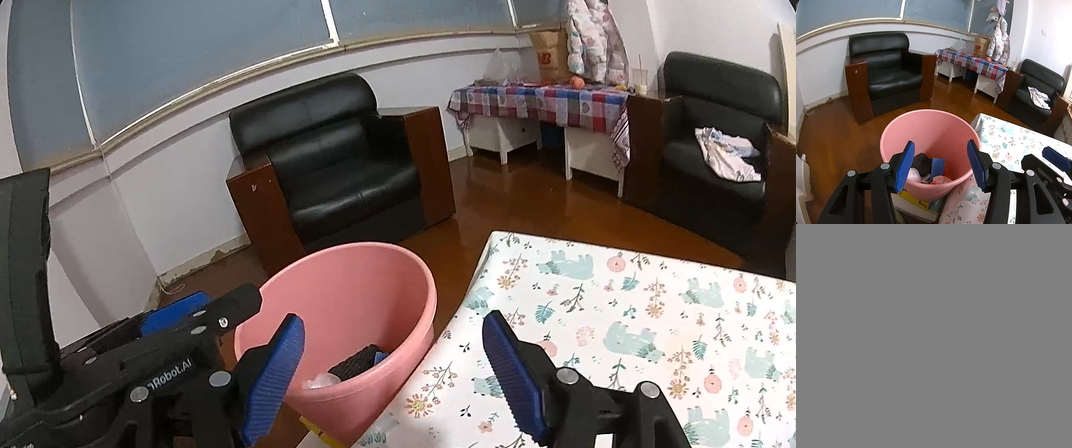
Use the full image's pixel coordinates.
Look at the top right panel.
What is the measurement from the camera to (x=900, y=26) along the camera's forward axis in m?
1.322

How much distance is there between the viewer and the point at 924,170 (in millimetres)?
344

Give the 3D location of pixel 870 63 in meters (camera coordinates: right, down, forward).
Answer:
(-0.719, -0.534, 1.141)

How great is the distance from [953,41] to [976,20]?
76.4cm

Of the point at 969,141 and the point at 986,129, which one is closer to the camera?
the point at 969,141

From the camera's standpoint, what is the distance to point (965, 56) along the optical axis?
163.6cm

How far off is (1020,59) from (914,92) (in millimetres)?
1767

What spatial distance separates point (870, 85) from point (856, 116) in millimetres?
317

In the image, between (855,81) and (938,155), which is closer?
(938,155)

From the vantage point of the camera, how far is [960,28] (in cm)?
201.5

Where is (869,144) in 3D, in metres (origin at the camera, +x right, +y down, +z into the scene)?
(-0.501, 0.248, 0.820)

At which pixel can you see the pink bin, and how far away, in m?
(929, 119), 0.354 m

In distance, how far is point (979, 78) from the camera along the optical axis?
1.642 m

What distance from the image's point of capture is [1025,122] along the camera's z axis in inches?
46.81

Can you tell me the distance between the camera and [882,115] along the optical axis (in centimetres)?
112.2

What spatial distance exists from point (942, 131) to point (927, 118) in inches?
2.55

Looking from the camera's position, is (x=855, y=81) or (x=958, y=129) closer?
(x=958, y=129)

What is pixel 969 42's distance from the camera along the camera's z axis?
7.455 ft
